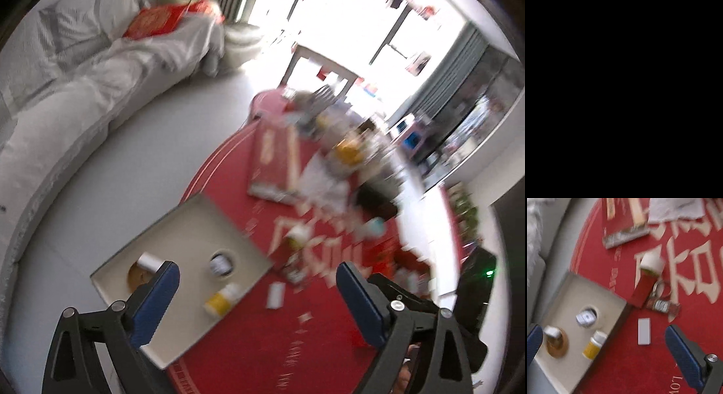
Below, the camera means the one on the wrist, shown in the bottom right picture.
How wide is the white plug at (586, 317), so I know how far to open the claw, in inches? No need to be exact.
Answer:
2 inches
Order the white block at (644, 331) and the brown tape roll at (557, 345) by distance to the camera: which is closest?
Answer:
the white block
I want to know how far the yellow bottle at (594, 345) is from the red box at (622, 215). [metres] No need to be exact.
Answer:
0.33 metres
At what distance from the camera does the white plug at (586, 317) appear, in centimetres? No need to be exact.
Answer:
32 centimetres
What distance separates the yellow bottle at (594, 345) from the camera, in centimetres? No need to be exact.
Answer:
29 centimetres
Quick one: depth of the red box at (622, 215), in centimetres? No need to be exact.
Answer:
39 centimetres
